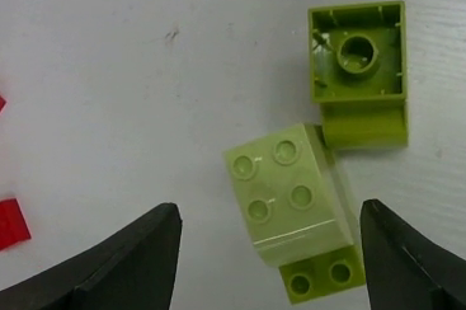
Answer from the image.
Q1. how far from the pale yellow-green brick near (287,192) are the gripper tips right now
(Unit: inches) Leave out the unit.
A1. 0.9

